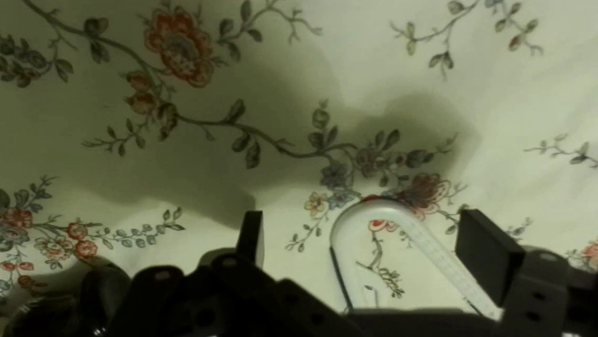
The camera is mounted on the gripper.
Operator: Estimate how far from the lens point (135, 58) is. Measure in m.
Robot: about 0.134 m
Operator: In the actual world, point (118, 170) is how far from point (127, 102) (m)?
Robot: about 0.030 m
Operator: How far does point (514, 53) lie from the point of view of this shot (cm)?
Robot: about 14.9 cm
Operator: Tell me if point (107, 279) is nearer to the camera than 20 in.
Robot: yep
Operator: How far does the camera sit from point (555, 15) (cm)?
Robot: about 14.4 cm
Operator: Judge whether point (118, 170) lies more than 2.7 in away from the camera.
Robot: yep
